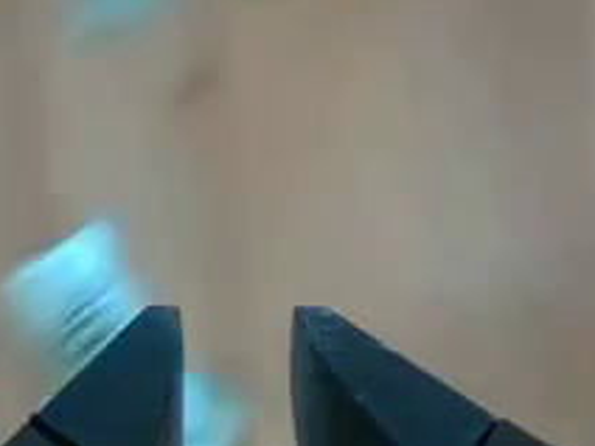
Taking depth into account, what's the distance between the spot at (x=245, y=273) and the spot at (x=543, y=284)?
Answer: Around 6.5 centimetres.
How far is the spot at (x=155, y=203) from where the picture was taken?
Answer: 22.4 centimetres, roughly.
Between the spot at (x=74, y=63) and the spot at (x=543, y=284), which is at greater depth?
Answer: Farther: the spot at (x=74, y=63)
